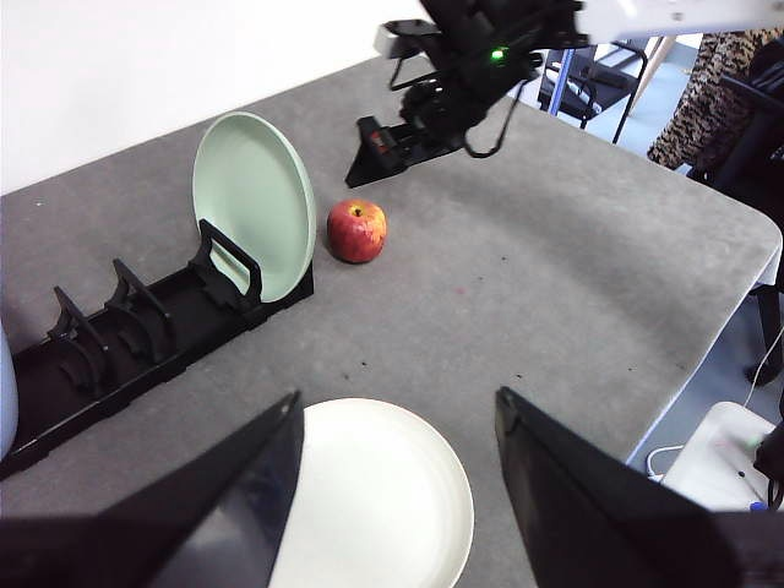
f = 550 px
Width of the apple @ 358,221 please. Roughly is fine. Don't use digits.
=> Seven centimetres
